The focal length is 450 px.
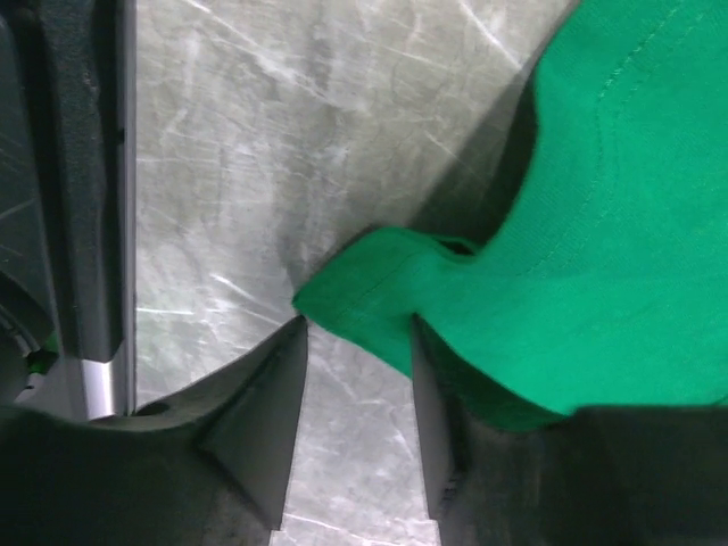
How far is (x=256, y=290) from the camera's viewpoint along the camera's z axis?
0.141 m

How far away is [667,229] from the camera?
123 mm

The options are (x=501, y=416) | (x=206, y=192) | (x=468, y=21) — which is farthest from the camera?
(x=206, y=192)

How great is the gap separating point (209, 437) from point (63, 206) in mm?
97

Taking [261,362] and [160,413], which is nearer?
[160,413]

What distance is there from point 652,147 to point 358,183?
0.241ft

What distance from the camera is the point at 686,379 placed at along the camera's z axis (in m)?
0.165

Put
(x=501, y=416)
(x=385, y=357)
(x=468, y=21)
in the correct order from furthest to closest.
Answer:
1. (x=385, y=357)
2. (x=468, y=21)
3. (x=501, y=416)

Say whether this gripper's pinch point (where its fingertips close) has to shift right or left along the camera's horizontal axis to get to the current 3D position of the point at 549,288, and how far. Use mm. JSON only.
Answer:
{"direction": "right", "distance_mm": 59}

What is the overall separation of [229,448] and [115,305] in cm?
10.1

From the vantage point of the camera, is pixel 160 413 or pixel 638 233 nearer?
pixel 160 413

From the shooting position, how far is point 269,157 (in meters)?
0.113

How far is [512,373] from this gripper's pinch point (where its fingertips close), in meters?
0.060

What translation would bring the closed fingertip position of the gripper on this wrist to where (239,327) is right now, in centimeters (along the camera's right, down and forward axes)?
(-4.0, 0.1, 0.2)

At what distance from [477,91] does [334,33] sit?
0.112ft

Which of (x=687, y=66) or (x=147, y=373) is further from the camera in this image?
(x=147, y=373)

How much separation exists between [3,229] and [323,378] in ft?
0.355

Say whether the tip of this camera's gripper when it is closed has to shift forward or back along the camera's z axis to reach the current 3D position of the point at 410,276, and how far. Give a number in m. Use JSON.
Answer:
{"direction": "back", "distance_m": 0.021}

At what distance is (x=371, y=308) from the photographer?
138mm

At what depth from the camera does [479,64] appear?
98 mm

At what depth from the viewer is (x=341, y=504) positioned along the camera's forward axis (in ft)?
0.770

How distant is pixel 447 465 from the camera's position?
0.228 ft

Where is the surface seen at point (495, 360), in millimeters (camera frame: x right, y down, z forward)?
(43, 31, 157)

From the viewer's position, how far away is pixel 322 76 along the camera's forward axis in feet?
0.330

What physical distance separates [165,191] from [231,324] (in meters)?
0.051

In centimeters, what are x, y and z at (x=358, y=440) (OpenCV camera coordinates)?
(-0.6, 7.5, 19.6)

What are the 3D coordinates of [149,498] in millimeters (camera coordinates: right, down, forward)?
(-26, 27, 52)
